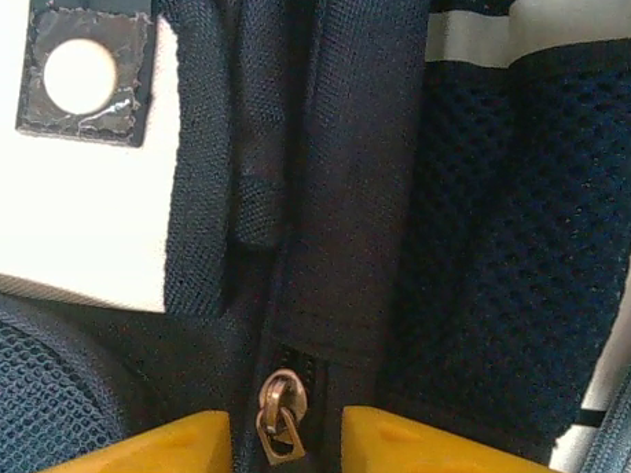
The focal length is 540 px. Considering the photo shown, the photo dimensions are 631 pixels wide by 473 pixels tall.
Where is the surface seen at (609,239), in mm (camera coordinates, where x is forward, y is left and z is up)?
(96, -50, -1)

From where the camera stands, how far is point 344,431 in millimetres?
90

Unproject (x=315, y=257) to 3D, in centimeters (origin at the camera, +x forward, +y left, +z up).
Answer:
(10.1, 0.0, -0.4)

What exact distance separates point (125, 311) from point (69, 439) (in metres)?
0.025

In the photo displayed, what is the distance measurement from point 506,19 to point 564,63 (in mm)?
16

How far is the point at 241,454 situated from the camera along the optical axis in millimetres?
104

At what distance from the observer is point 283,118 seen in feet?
0.335

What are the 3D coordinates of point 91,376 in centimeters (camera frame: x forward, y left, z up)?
(9.8, 4.2, -2.6)

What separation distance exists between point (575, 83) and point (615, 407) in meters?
0.072

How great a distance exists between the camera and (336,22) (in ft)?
0.327

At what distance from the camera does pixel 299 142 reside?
0.104 m

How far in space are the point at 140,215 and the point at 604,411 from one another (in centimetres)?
10.9

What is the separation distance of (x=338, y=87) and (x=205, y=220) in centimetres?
3.5

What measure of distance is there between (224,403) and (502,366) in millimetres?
52

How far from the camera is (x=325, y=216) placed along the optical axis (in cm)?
10.1

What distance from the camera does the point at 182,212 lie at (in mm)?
101

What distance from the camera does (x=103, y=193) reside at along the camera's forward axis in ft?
0.335

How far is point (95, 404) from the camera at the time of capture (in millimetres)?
97
